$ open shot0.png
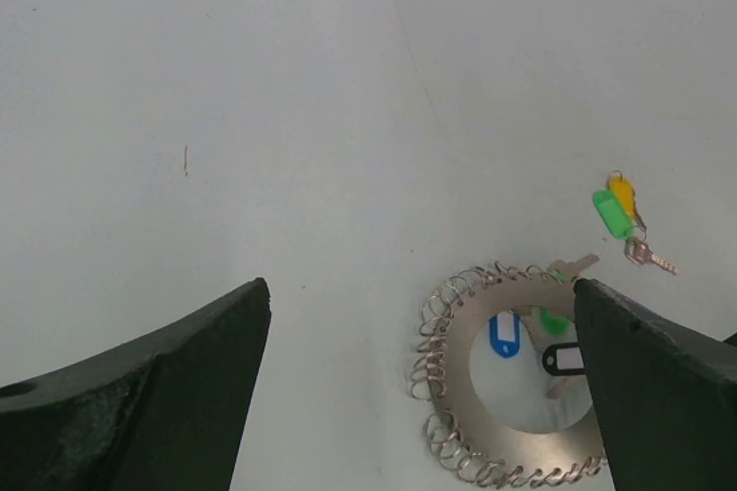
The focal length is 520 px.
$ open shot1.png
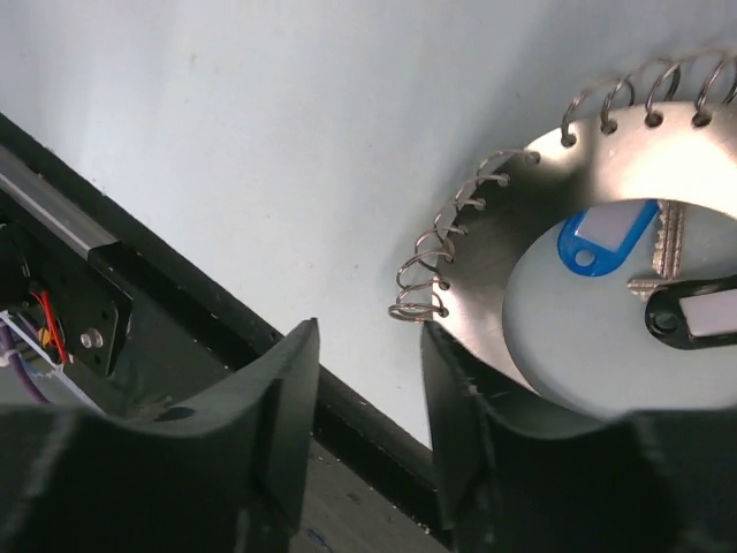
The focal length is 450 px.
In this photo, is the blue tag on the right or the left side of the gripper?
right
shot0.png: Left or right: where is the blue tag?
right
